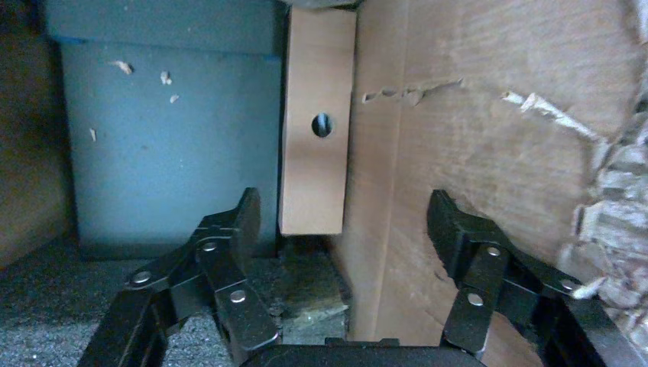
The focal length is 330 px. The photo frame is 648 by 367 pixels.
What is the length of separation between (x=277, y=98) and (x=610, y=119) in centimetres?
22.5

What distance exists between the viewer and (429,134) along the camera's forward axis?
164 mm

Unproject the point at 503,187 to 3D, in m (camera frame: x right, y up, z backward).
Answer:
(0.066, 0.000, -0.123)

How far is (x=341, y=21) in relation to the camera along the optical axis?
0.757 feet

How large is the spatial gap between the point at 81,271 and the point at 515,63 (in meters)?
0.305

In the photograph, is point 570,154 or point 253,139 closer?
point 570,154

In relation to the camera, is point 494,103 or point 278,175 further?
point 278,175

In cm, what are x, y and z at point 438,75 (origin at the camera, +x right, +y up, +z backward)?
(5.3, 5.3, -15.6)

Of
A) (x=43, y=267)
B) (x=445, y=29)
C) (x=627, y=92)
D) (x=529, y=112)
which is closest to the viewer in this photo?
(x=627, y=92)

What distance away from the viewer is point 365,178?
231 mm

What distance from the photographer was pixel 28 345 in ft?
0.600

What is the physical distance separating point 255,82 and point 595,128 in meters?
0.228

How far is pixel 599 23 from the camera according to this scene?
0.093 m

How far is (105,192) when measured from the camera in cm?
26.8

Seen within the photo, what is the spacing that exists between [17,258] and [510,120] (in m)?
0.340

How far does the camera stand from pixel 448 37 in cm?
15.0

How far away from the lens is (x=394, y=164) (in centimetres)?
19.5
